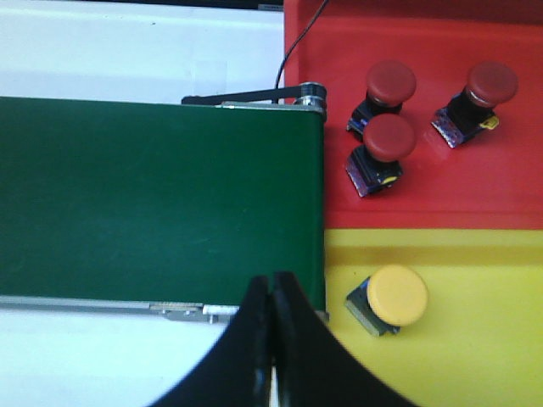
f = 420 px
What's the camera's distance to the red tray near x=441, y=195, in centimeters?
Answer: 36.7 centimeters.
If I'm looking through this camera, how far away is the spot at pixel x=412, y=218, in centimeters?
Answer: 32.8 centimeters.
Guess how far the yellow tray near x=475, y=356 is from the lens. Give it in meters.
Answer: 0.317 meters.
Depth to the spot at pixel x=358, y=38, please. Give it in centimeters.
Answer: 42.9 centimeters.
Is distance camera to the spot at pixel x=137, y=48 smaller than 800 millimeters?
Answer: Yes.
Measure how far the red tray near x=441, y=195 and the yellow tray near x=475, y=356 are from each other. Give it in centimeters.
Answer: 13.1 centimeters.
